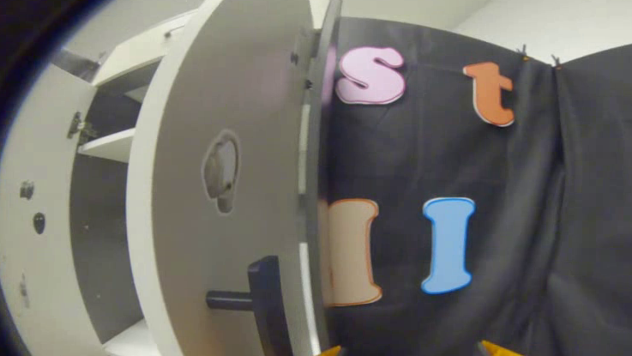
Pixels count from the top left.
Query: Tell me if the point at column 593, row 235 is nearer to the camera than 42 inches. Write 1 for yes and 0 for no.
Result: 1
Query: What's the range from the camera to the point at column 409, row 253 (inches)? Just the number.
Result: 27.1
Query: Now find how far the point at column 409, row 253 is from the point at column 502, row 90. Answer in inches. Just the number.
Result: 27.4
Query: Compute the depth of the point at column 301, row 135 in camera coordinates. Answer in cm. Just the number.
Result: 36.2
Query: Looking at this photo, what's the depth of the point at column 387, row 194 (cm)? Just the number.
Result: 70.4
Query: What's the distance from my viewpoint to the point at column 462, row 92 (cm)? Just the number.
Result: 73.6
